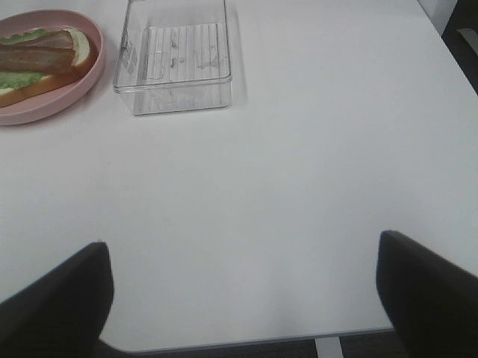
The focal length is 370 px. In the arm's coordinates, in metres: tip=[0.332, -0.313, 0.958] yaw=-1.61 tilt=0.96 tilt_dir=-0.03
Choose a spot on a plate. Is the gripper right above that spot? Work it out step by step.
Plate: at (45, 104)
Spot straight below the gripper: below the image
Offset right in the image: about -0.216 m
Offset up in the image: about 0.261 m
Image right, in the arm's axes = (cos(yaw), sin(yaw)) = (cos(-1.61), sin(-1.61)) = (-0.039, -0.999)
Image up, in the arm's axes = (-sin(yaw), cos(yaw)) = (0.999, -0.039)
Move = offset right * image right + offset up * image up = -0.216 * (-0.039, -0.999) + 0.261 * (0.999, -0.039) = (0.269, 0.206) m
Target = tip + move = (0.332, -0.313) + (0.269, 0.206) = (0.601, -0.107) m
Distance to move = sqrt(0.269^2 + 0.206^2) = 0.339 m
Lined up (within 0.02 m)? 0.339 >= 0.02, so no
